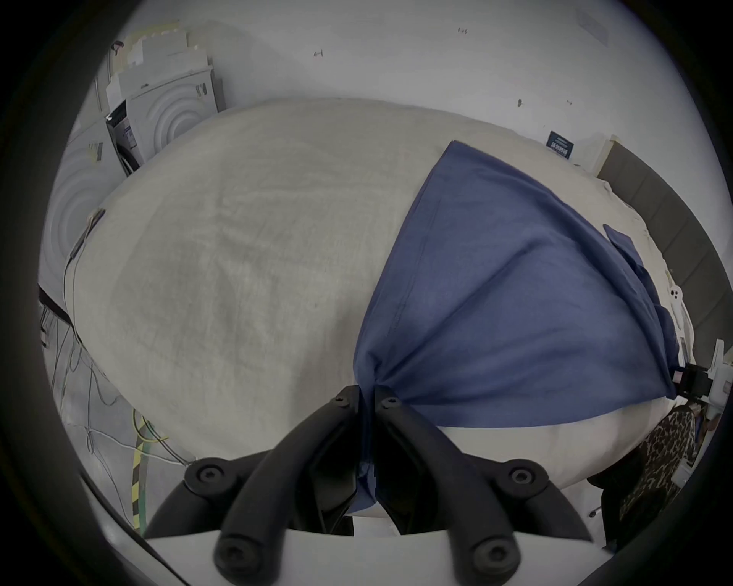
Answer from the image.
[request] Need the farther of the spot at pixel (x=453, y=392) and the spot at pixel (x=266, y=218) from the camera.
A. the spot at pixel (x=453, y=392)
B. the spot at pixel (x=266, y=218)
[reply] B
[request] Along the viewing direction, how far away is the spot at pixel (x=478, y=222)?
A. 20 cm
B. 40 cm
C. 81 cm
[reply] A
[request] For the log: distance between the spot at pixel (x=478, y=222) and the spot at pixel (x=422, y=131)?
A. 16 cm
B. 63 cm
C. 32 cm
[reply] C
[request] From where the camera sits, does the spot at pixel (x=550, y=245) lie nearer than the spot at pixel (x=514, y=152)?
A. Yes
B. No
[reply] A
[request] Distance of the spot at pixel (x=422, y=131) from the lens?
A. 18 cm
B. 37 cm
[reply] B
